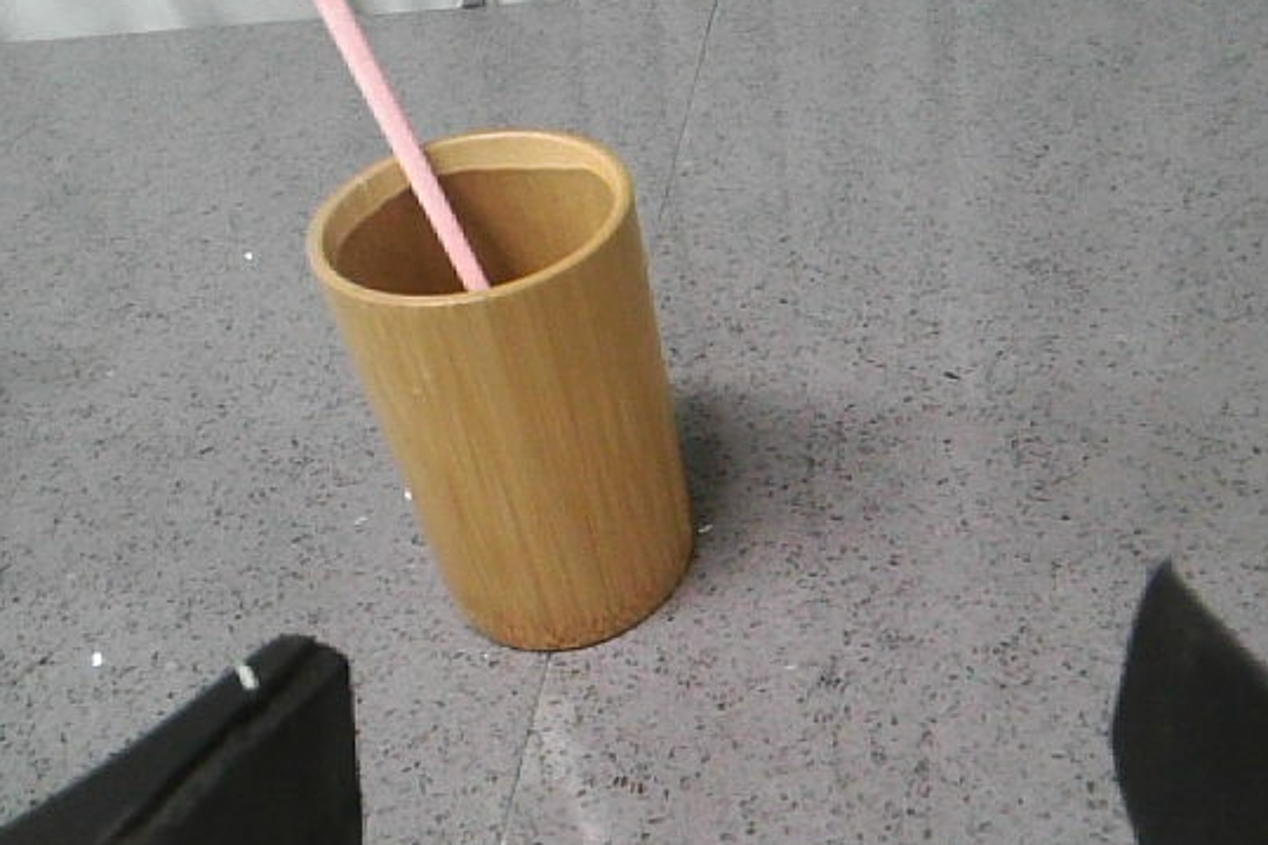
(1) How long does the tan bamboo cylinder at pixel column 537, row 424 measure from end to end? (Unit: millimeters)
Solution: around 149 mm
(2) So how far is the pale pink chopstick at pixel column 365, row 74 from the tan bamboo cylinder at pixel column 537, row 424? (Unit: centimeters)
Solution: around 10.3 cm
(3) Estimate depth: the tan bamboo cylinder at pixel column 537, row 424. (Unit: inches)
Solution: around 11.3 in
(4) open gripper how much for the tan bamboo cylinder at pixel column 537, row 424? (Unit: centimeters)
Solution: around 7.4 cm
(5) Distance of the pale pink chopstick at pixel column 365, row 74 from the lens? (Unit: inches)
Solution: around 11.9 in
